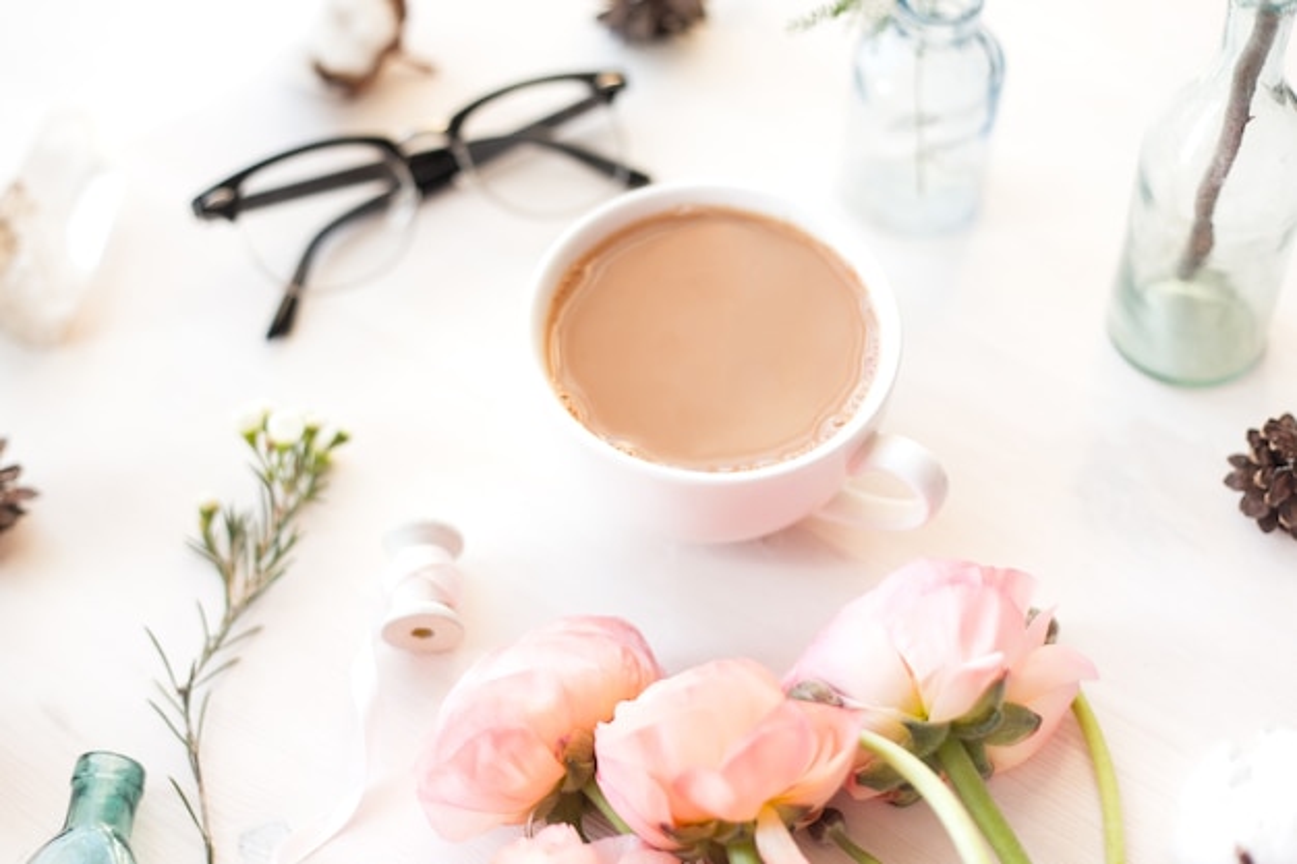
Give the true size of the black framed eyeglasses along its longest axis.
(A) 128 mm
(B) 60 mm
A
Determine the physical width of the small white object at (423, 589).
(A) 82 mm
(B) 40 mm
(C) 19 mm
C
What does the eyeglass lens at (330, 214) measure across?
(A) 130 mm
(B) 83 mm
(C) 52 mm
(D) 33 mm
C
